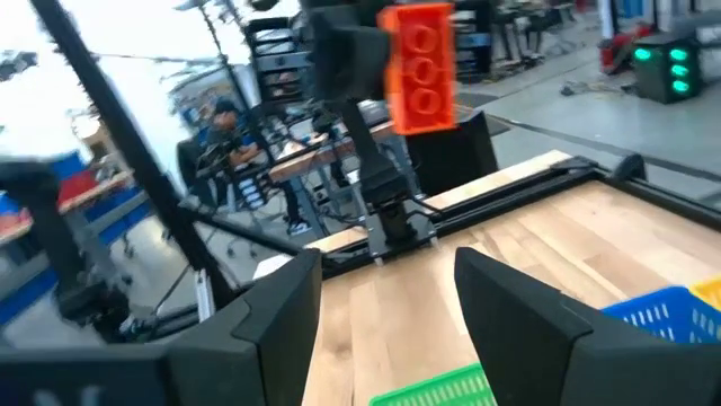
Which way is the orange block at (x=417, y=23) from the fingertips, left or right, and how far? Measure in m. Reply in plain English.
Roughly 0.020 m to the right for the orange block at (x=417, y=23).
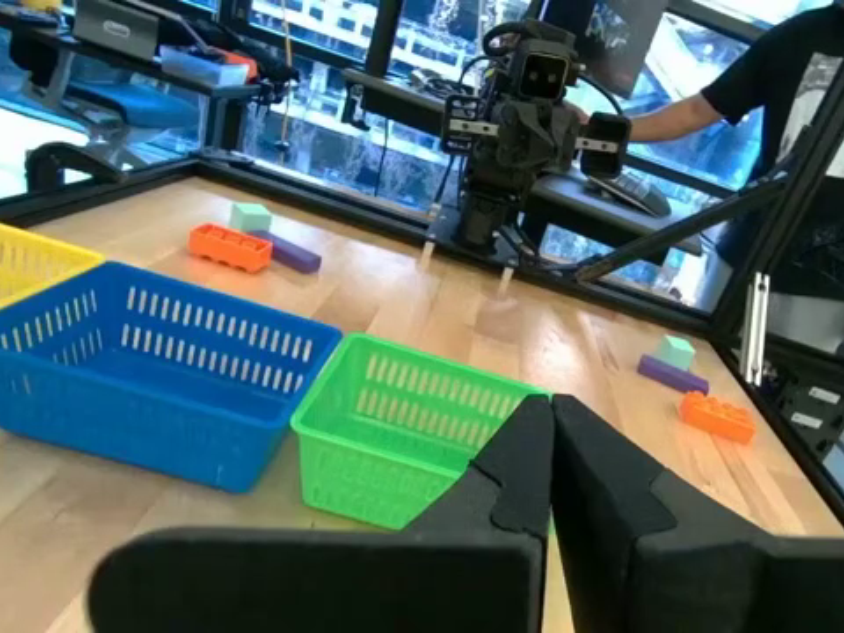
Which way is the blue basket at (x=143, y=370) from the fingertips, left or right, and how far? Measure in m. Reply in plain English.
Roughly 0.238 m to the left for the blue basket at (x=143, y=370).
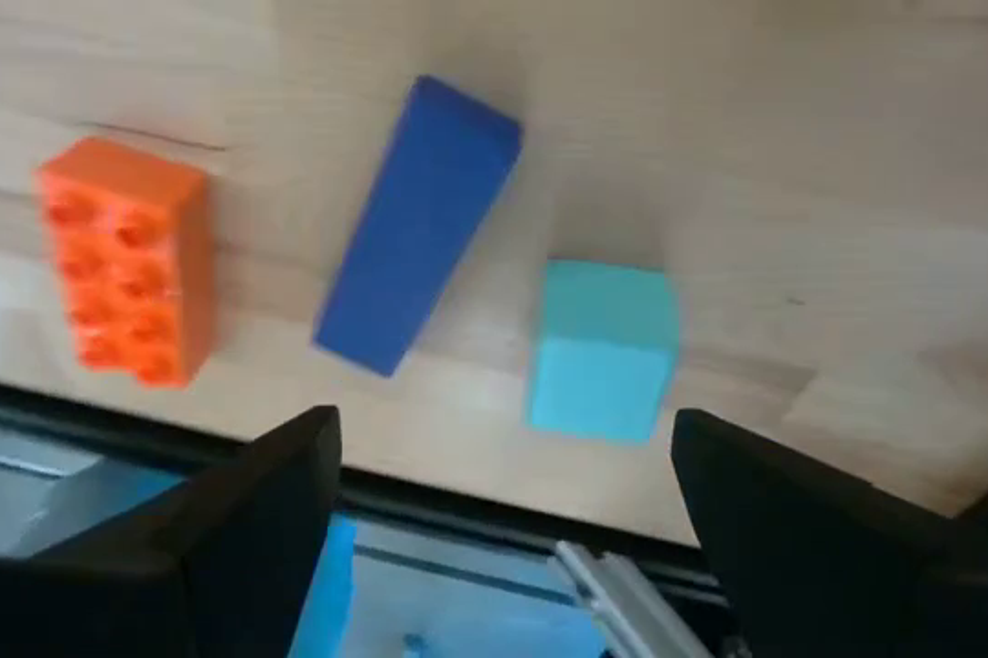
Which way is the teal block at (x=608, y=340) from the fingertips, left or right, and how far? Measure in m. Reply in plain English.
Roughly 0.020 m to the right for the teal block at (x=608, y=340).
